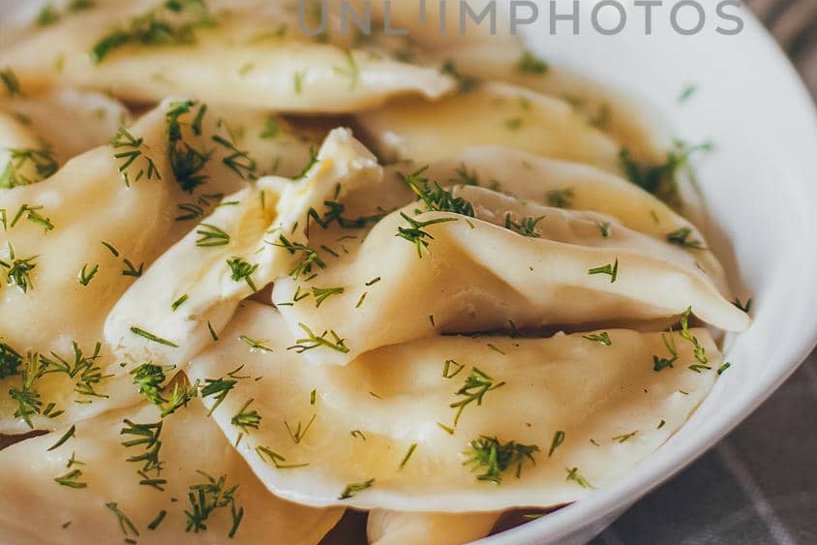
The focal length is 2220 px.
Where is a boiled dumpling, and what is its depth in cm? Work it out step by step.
Position in the image: (454, 414)
Endpoints: (217, 419), (696, 405)
Size in pixels = sqrt((696 - 217)**2 + (419 - 405)**2) = 479 px
Real size ~ 7.8 cm
Distance from the camera = focal length * real size / size in pixels = 2220 * 7.8 / 479 = 36.2 cm
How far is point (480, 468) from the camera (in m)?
0.353
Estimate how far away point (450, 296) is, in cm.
37.4
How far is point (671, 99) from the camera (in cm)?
42.7
